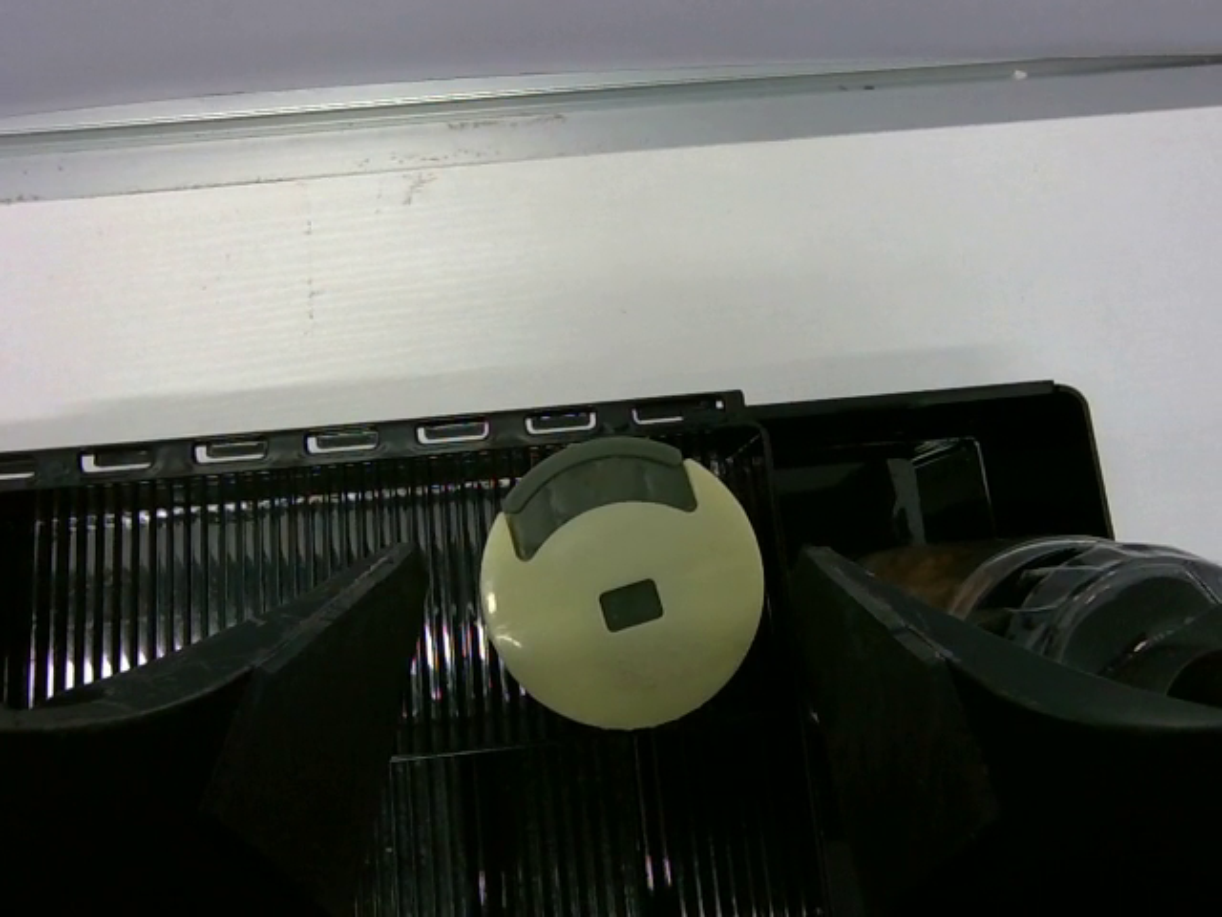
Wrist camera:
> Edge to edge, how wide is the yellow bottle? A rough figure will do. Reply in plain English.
About 5 centimeters across.
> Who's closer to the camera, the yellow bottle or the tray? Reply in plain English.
The yellow bottle is closer to the camera.
